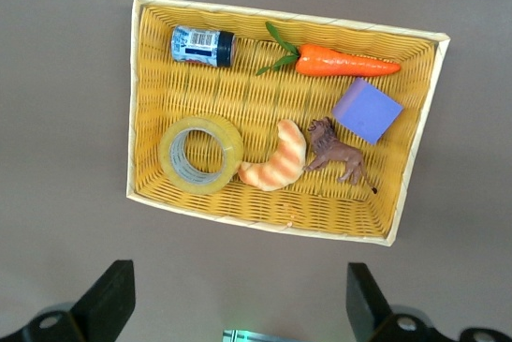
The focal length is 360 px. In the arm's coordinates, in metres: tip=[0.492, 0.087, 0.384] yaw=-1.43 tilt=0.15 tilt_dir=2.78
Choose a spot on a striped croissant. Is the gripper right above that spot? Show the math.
Striped croissant: pixel (281, 171)
Spot straight below the gripper: (276, 116)
Error right in the picture ≈ 0.007 m
Error up in the picture ≈ -0.072 m
Picture right, in the arm's axes = (cos(yaw), sin(yaw)) = (cos(-1.43), sin(-1.43)) = (0.140, -0.990)
Picture up, in the arm's axes = (-sin(yaw), cos(yaw)) = (0.990, 0.140)
Move = error right * picture right + error up * picture up = 0.007 * (0.140, -0.990) + (-0.072) * (0.990, 0.140) = (-0.070, -0.017) m
Target = tip + move = (0.492, 0.087) + (-0.070, -0.017) = (0.422, 0.070) m
Distance to move = sqrt((-0.070)^2 + (-0.017)^2) = 0.072 m
Lined up (within 0.02 m)? 0.072 >= 0.02, so no
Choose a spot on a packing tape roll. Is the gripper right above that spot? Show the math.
Packing tape roll: pixel (183, 174)
Spot straight below the gripper: (276, 116)
Error right in the picture ≈ -0.132 m
Error up in the picture ≈ -0.077 m
Picture right, in the arm's axes = (cos(yaw), sin(yaw)) = (cos(-1.43), sin(-1.43)) = (0.140, -0.990)
Picture up, in the arm's axes = (-sin(yaw), cos(yaw)) = (0.990, 0.140)
Move = error right * picture right + error up * picture up = -0.132 * (0.140, -0.990) + (-0.077) * (0.990, 0.140) = (-0.095, 0.120) m
Target = tip + move = (0.492, 0.087) + (-0.095, 0.120) = (0.397, 0.207) m
Distance to move = sqrt((-0.095)^2 + 0.120^2) = 0.153 m
Lined up (within 0.02 m)? 0.153 >= 0.02, so no
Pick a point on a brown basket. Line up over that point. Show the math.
Brown basket: pixel (320, 207)
Spot straight below the gripper: (276, 116)
Error right in the picture ≈ 0.065 m
Error up in the picture ≈ -0.133 m
Picture right, in the arm's axes = (cos(yaw), sin(yaw)) = (cos(-1.43), sin(-1.43)) = (0.140, -0.990)
Picture up, in the arm's axes = (-sin(yaw), cos(yaw)) = (0.990, 0.140)
Move = error right * picture right + error up * picture up = 0.065 * (0.140, -0.990) + (-0.133) * (0.990, 0.140) = (-0.123, -0.083) m
Target = tip + move = (0.492, 0.087) + (-0.123, -0.083) = (0.369, 0.004) m
Distance to move = sqrt((-0.123)^2 + (-0.083)^2) = 0.148 m
Lined up to begin with (within 0.02 m)? 0.148 >= 0.02, so no
